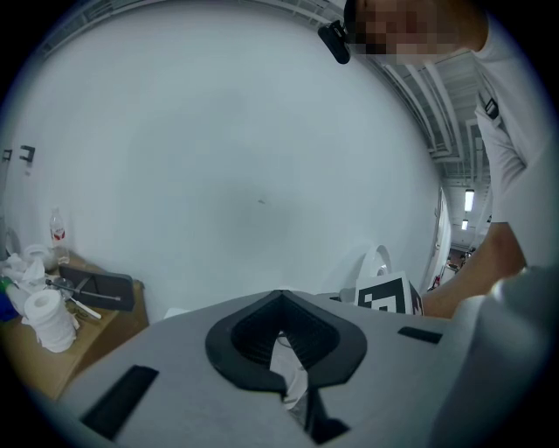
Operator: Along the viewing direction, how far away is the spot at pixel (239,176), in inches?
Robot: The spot at pixel (239,176) sits about 16.6 in away.
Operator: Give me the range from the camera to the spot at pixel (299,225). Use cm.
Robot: Close to 51.4 cm.
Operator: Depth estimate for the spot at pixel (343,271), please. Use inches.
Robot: I'd say 25.0 in.
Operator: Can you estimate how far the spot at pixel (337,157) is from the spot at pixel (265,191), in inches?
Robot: Roughly 14.9 in in a straight line.
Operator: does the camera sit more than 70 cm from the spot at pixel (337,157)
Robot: nope
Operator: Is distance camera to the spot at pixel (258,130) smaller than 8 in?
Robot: nope
